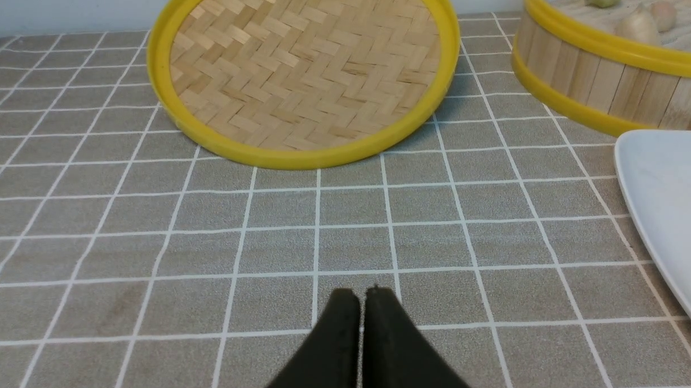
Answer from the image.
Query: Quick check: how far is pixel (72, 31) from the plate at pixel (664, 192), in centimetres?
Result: 58.8 centimetres
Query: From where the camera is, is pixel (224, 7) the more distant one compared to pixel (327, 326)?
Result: Yes
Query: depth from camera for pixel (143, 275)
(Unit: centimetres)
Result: 30.2 centimetres
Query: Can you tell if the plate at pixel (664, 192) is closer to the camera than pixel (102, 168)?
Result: Yes
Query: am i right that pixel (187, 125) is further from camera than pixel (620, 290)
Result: Yes
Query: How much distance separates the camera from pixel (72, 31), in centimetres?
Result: 56.8 centimetres
